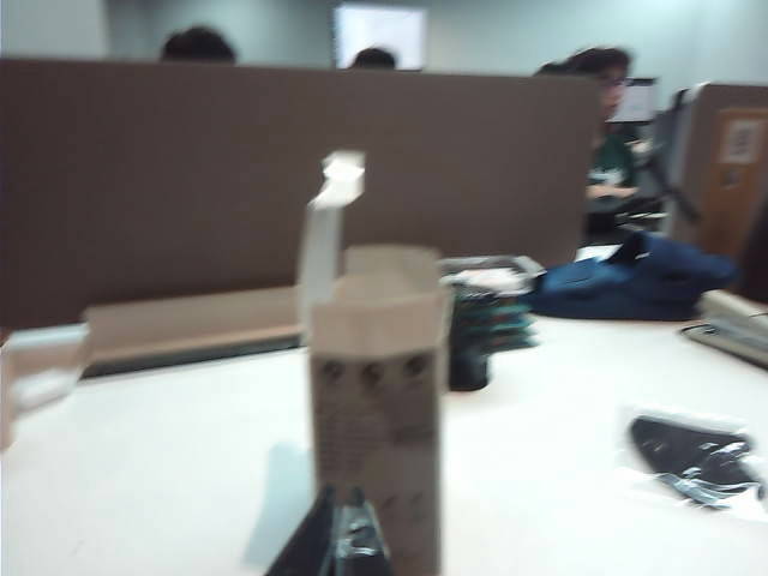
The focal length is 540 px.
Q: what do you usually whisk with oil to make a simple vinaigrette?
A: vinegar
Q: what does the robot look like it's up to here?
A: it seems to be handling or reaching for something at a tall open carton on a white table, though the exact task isn't clear.
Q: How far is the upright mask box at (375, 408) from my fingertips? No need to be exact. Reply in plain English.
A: The gap between the jaw tips and the upright mask box at (375, 408) is about 0.21 m.
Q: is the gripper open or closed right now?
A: it looks closed or nearly closed, with the tips close together.
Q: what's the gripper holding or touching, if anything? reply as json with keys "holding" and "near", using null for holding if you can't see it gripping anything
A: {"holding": null, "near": "tall open carton"}
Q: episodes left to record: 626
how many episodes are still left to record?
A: there are 626 episodes left to record.
